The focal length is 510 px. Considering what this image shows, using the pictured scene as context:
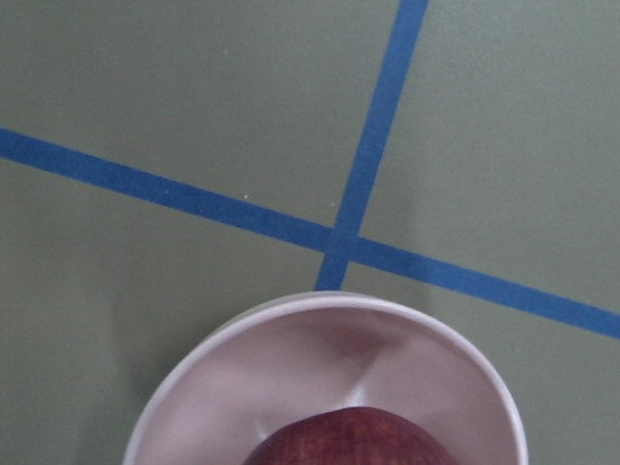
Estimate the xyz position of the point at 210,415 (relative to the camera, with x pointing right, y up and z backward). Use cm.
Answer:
(-3.5, -6.4, -17.9)

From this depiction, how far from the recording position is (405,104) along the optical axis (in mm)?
191

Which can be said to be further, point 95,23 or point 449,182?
point 449,182

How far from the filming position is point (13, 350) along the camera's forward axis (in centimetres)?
19.1

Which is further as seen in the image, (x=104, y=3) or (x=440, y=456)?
(x=104, y=3)

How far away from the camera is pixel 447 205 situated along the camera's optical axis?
0.199 m

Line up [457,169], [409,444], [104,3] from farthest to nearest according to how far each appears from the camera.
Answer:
[457,169] → [104,3] → [409,444]

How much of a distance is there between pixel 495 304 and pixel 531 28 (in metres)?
0.106

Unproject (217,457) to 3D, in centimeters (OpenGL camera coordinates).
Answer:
(-3.3, -8.1, -18.4)

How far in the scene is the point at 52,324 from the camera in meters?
0.191

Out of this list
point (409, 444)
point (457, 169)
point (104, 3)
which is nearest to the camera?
point (409, 444)

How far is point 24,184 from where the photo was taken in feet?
0.598

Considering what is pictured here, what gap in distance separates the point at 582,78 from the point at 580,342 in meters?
0.106

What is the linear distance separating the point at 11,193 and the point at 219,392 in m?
0.102

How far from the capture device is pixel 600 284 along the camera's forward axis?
21.0cm

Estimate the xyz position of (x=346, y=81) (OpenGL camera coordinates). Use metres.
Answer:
(0.013, 0.055, -0.188)

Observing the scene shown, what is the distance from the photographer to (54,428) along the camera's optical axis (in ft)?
0.646

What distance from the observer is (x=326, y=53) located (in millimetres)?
185

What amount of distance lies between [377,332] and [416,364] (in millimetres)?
19

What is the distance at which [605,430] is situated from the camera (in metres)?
0.221

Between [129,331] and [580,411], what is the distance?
0.619 feet

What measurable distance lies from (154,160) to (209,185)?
0.021 meters

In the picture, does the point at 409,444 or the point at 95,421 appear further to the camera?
the point at 95,421
